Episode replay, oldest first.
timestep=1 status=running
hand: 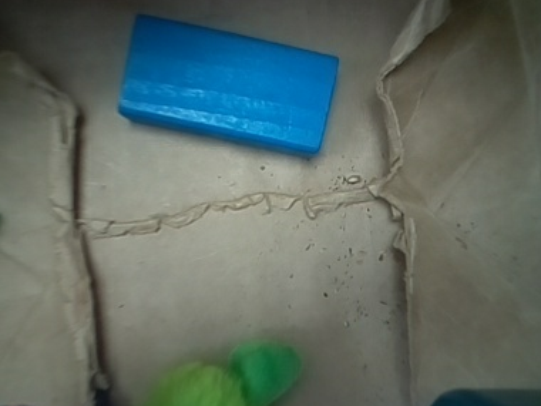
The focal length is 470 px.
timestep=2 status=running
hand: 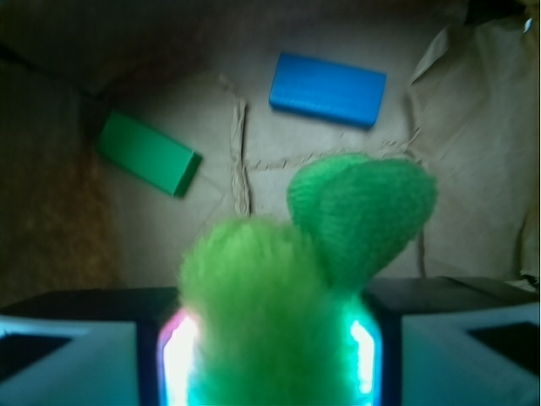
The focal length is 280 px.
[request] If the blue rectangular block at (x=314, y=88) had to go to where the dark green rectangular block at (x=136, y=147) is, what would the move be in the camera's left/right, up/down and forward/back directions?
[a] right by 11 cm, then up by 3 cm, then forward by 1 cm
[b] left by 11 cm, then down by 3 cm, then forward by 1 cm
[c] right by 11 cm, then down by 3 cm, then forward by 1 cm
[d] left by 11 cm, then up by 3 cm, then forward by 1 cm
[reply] b
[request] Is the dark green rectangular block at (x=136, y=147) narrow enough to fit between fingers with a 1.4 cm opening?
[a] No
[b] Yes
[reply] a
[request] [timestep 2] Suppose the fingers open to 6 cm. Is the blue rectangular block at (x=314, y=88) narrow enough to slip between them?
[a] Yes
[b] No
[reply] a
